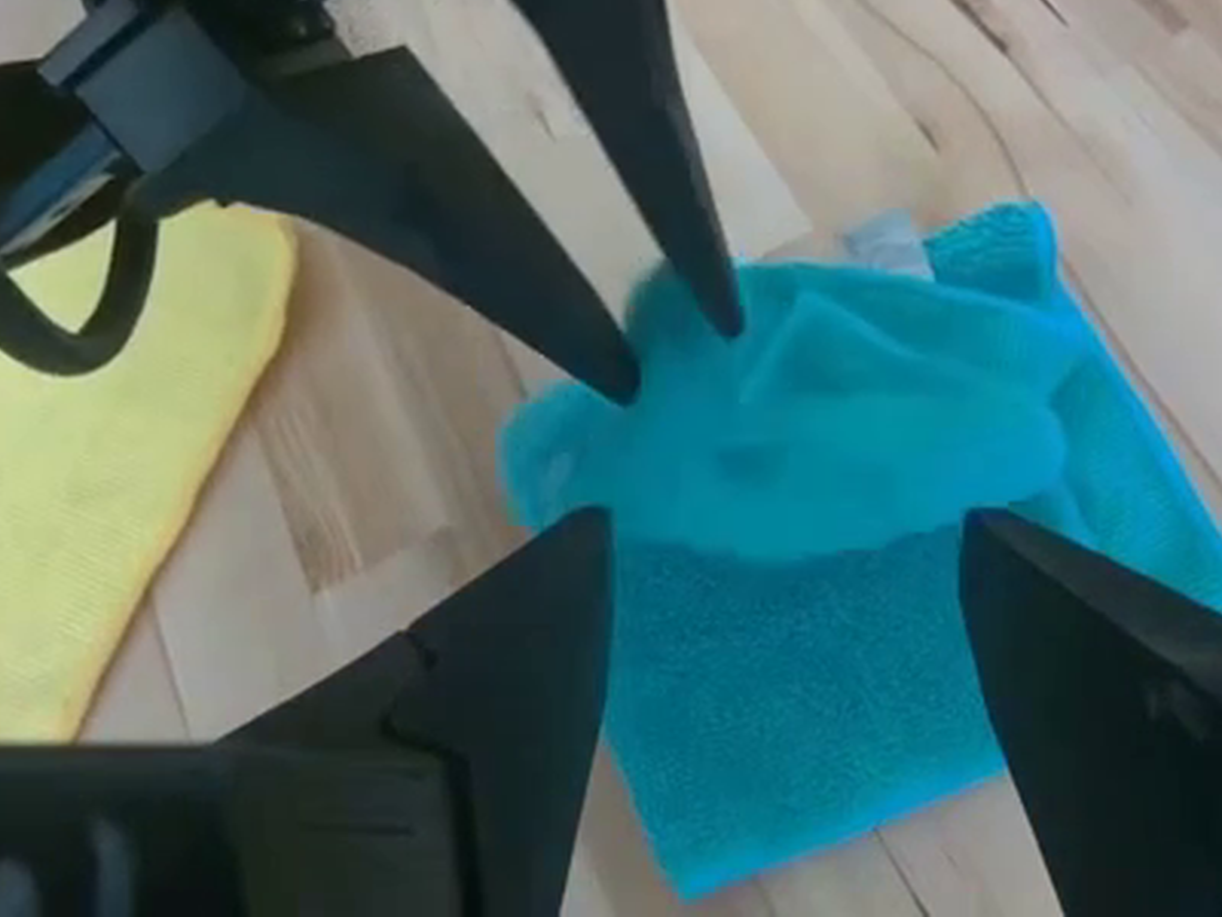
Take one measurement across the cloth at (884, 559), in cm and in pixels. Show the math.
Actual size ≈ 13.0 cm
Endpoints: (755, 266), (982, 778)
Size in the image = √((982 − 755)² + (778 − 266)²) = 560 px
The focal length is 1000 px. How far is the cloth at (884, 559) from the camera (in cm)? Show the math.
Distance = focal length × actual size / size in the image = 1000 × 13.0 / 560 = 23.2 cm
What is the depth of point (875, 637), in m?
0.24
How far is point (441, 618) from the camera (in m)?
0.08
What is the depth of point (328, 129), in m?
0.14
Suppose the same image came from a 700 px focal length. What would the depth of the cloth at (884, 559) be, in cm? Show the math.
Distance = focal length × actual size / size in the image = 700 × 13.0 / 560 = 16.2 cm
